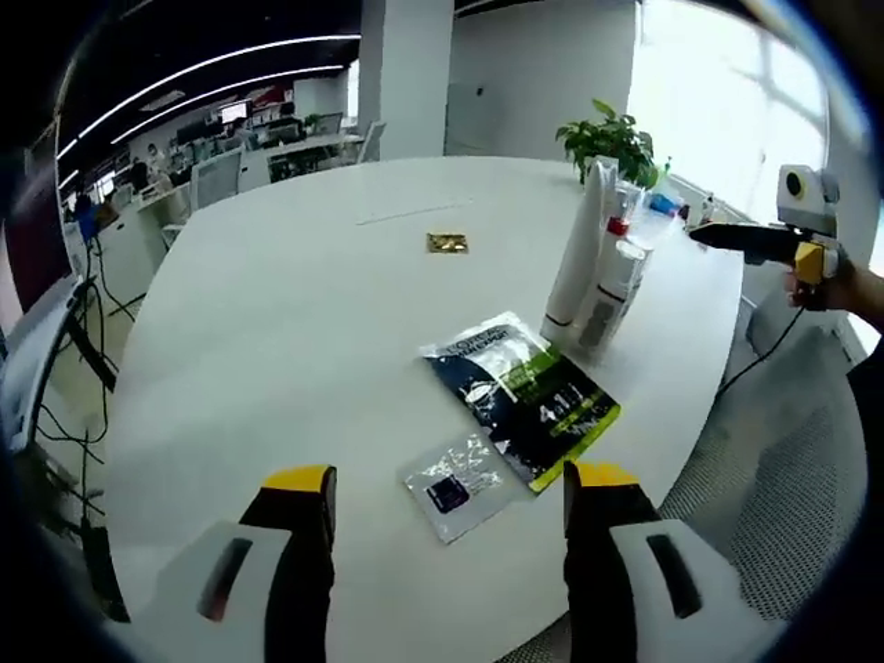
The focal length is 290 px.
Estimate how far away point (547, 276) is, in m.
0.389
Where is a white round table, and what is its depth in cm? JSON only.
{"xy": [278, 346], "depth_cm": 26.4}
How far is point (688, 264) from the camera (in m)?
0.525
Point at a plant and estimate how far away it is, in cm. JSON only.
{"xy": [608, 140], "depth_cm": 70.6}
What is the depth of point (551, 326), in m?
0.271
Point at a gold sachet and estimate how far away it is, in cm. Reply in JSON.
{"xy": [444, 243], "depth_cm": 43.6}
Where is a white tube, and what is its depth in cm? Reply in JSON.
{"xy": [572, 270], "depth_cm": 22.8}
